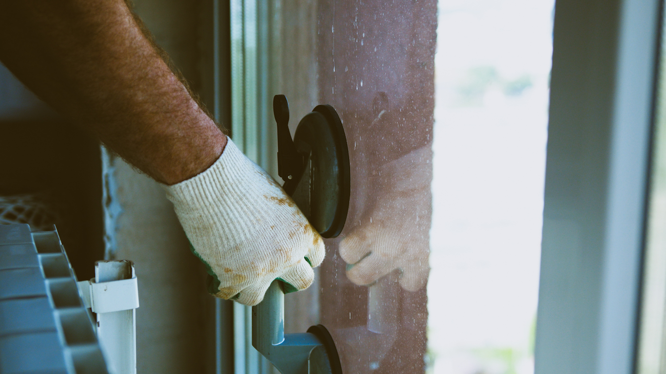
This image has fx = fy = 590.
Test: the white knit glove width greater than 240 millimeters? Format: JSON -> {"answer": false}
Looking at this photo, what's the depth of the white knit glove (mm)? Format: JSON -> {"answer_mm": 527}
